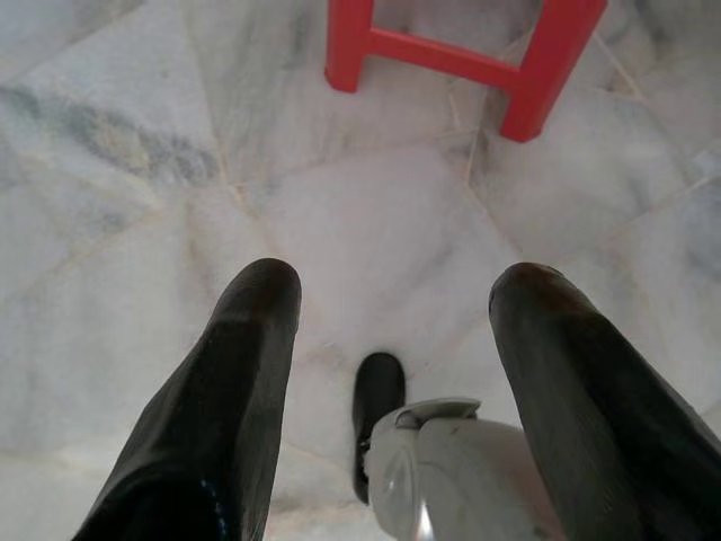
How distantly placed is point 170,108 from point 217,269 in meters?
0.26

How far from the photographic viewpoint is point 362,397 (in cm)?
60.6

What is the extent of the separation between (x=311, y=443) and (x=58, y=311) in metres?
0.41

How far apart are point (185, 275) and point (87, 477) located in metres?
0.30

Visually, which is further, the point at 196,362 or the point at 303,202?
the point at 303,202

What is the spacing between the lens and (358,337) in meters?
0.64

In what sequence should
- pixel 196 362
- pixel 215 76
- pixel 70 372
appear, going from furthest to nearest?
pixel 215 76 → pixel 70 372 → pixel 196 362

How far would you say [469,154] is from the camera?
68.1 cm

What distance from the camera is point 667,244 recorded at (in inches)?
26.25

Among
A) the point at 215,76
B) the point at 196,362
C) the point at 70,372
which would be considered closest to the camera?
the point at 196,362

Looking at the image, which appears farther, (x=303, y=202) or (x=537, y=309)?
(x=303, y=202)

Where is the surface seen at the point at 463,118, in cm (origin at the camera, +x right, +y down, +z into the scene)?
(15.0, -23.0, 69.0)

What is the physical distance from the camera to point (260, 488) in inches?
2.73

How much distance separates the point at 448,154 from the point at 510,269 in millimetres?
610

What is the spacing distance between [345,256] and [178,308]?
246 mm

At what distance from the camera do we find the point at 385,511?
306 mm

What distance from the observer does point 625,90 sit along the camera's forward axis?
70.5 cm

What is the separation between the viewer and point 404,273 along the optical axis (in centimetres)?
65.3

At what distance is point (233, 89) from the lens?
69.9 cm

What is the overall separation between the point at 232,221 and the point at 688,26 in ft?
2.60

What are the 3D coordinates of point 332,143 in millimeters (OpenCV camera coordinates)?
(-46, -190, 682)

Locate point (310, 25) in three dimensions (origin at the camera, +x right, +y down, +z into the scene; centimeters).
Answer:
(-8.4, -38.6, 71.5)

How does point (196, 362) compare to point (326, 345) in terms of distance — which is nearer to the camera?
point (196, 362)
